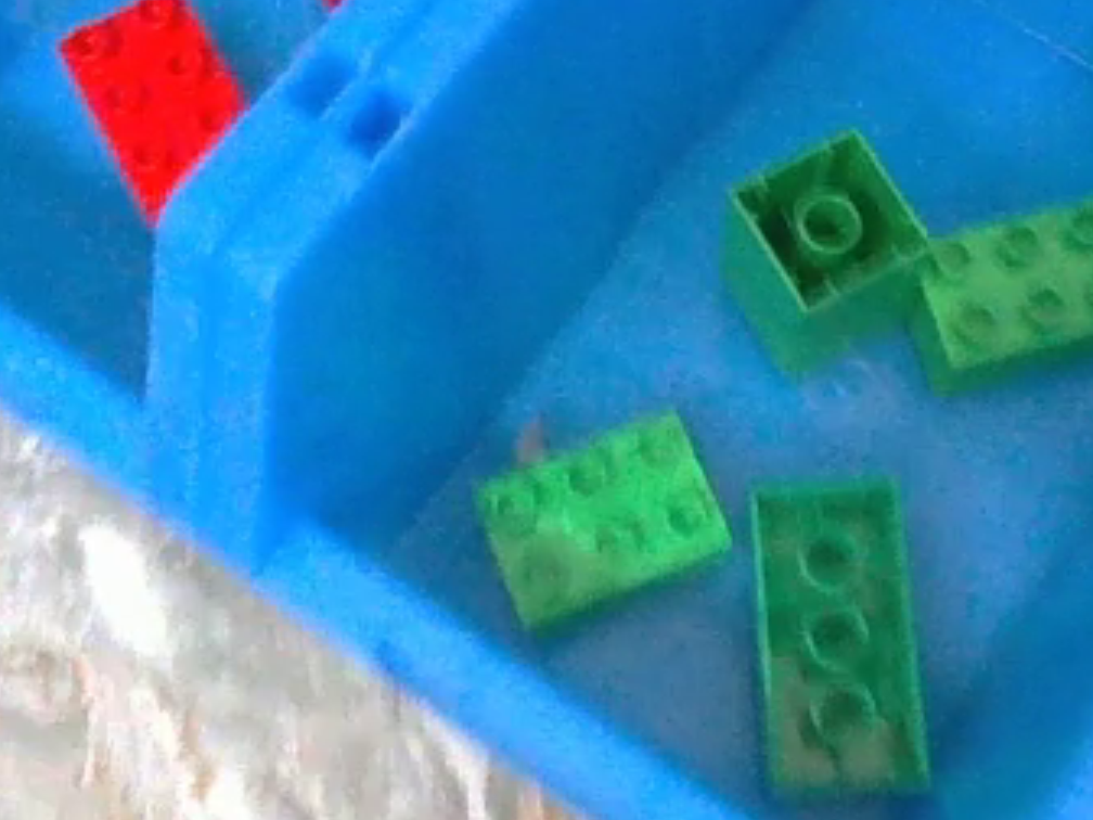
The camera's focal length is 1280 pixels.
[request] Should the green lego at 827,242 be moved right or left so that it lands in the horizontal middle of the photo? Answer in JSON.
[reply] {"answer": "left"}
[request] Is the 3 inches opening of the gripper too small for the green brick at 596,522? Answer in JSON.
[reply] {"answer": false}
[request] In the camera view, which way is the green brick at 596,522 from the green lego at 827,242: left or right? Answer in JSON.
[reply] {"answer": "left"}
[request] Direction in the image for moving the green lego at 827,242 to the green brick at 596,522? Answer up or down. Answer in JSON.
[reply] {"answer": "down"}
